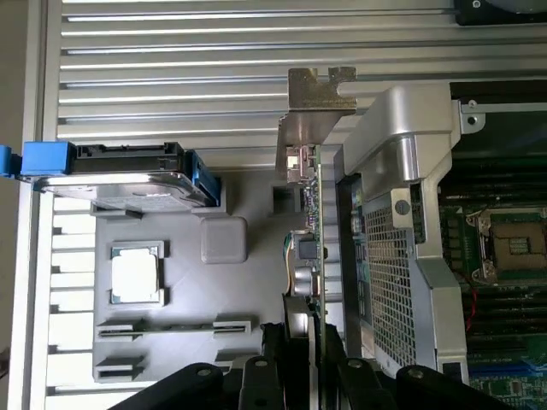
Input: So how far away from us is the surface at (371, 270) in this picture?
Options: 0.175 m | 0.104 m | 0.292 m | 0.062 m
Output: 0.292 m
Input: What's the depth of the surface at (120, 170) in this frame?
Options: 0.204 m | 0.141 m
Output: 0.204 m
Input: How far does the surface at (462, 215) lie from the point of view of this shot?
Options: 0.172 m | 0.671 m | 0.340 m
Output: 0.340 m
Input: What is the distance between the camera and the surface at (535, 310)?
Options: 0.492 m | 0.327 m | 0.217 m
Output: 0.327 m
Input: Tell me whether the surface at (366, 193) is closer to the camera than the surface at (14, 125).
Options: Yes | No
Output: Yes
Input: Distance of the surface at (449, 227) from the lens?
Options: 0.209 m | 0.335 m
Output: 0.335 m
